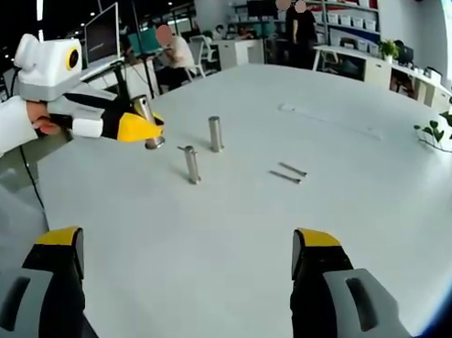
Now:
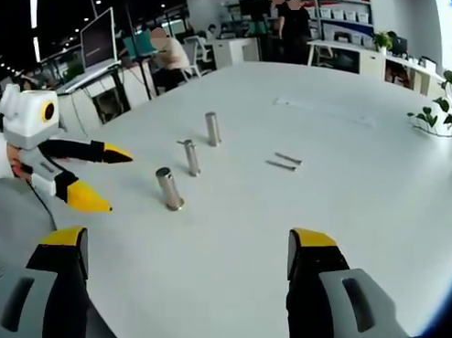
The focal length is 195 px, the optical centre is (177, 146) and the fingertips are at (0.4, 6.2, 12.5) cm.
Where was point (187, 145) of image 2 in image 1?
[187, 152]
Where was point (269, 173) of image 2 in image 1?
[273, 184]
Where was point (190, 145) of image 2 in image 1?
[191, 152]
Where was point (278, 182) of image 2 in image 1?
[282, 193]
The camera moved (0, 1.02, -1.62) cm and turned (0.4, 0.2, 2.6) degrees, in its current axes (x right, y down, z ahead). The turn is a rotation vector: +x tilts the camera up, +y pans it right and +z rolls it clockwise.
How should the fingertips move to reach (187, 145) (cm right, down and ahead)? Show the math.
In image 1: (187, 152)
Lens distortion: small
Without the rotation = (187, 152) rotated by (-0.4, -0.2, -2.6) degrees = (187, 153)
Shift in y = 153 - 145 = 8 px, too small to triangulate
Estimated depth: about 28.6 cm
Right of the camera = (x - centre x) * depth / focal length = (187 - 177) * 28.6 / 195 = 1.5 cm
Down from the camera = (y - centre y) * depth / focal length = (145 - 146) * 28.6 / 195 = -0.1 cm
Offset = (right, down, depth) - fingertips = (1.5, -0.1, 28.6) - (0.4, 6.2, 12.5) = (1.1, -6.3, 16.1) cm
Between the fingers? no
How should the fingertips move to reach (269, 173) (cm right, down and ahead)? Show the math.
In image 1: (273, 184)
Lens distortion: too large to triangulate
Estimated depth: about 27.7 cm
Right of the camera: about 14.3 cm
Down from the camera: about 4.2 cm
Offset = (right, down, depth) - fingertips = (14.3, 4.2, 27.7) - (0.4, 6.2, 12.5) = (13.9, -2.0, 15.2) cm
Between the fingers? no
